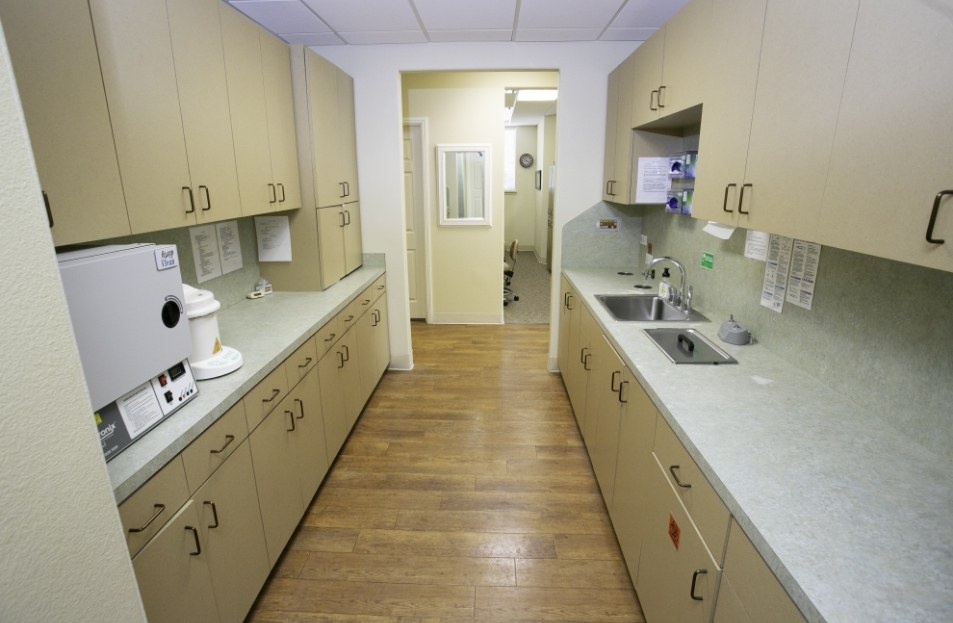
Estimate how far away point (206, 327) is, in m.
1.672
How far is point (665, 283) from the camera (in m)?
2.877
